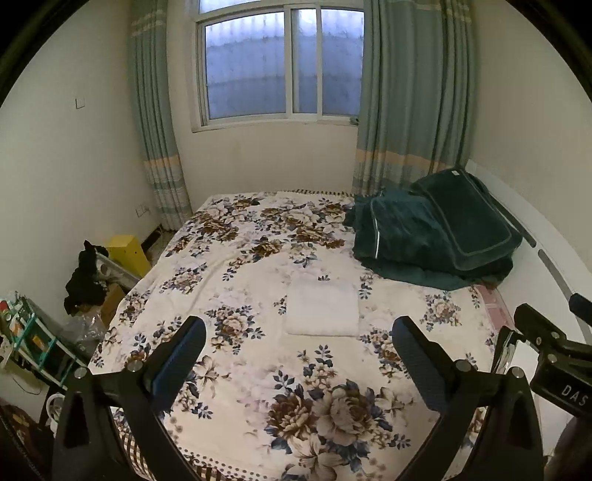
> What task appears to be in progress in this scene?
The task appears to involve handling or folding a piece of white fabric.
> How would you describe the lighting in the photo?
The room is indoors and moderately lit, with the edges and lower corners of the image appearing darker.
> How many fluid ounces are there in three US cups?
There are 24 US fluid ounces in three US cups.
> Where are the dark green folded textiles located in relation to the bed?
The dark green textiles are piled on top of the bed, near its far right corner.
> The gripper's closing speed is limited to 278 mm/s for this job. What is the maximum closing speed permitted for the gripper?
The gripper's closing speed must not exceed 278 mm/s.
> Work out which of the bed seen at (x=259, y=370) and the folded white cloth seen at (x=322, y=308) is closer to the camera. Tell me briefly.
Closer: the bed
